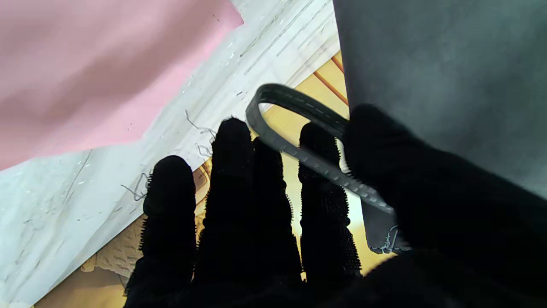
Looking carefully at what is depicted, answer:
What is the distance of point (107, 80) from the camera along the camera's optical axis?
0.501ft

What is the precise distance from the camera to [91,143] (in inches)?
7.41

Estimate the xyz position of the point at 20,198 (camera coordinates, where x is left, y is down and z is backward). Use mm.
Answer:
(207, 37, -189)

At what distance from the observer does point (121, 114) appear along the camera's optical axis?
0.19 metres

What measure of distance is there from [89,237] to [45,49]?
0.39 m

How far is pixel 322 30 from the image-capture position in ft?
1.22

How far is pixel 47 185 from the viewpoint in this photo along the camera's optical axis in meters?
0.20

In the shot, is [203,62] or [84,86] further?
[203,62]

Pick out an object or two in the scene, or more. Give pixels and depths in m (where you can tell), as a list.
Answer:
- strap (288, 147)
- pouch (448, 77)
- table (77, 193): 0.247 m
- paper (94, 72): 0.141 m

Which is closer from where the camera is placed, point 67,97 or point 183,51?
point 67,97

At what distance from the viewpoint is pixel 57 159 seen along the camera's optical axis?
0.18m

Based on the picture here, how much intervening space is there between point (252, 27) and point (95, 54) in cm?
14.1

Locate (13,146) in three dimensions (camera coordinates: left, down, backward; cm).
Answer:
(15.3, -0.4, -13.5)

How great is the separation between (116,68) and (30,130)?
6.2 cm

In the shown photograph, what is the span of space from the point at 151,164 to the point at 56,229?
0.13m

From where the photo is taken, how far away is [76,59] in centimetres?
12.7

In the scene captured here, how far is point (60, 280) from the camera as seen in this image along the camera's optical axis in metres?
0.48

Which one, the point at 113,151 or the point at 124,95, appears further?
the point at 113,151
